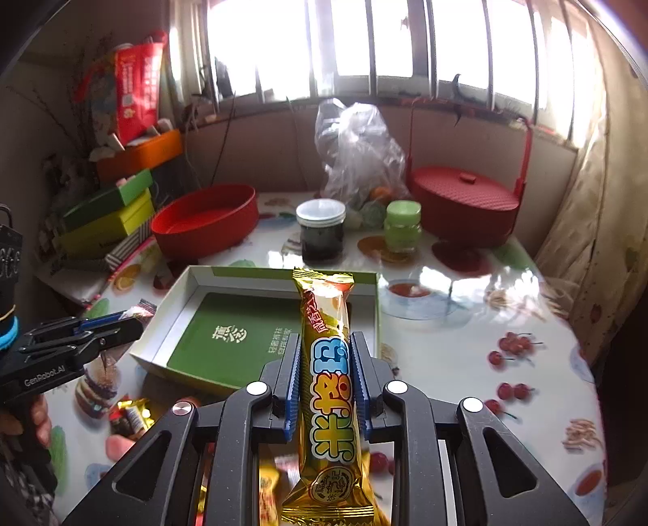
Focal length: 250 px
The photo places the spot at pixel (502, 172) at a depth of 18.0 inches.
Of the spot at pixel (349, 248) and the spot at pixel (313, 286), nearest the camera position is the spot at pixel (313, 286).
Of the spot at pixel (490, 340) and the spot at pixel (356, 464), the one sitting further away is the spot at pixel (490, 340).
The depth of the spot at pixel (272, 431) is 2.6 inches.
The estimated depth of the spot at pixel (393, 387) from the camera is 3.1 inches.
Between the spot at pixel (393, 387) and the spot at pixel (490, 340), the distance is 8.5 inches.
